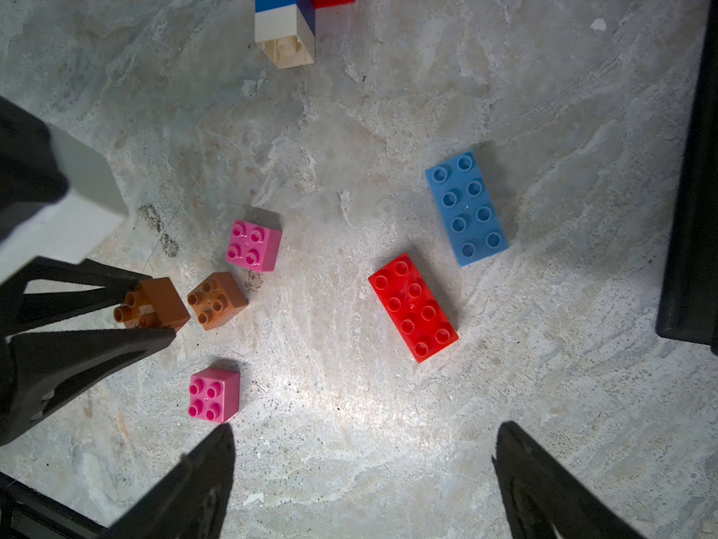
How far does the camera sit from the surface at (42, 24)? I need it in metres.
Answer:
0.277
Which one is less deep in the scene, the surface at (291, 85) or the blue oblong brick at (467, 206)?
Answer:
blue oblong brick at (467, 206)
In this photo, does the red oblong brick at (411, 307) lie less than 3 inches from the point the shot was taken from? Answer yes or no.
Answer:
no
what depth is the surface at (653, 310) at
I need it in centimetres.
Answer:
18.4
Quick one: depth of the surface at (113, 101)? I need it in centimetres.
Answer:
26.5
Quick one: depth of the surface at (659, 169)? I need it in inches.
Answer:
7.0
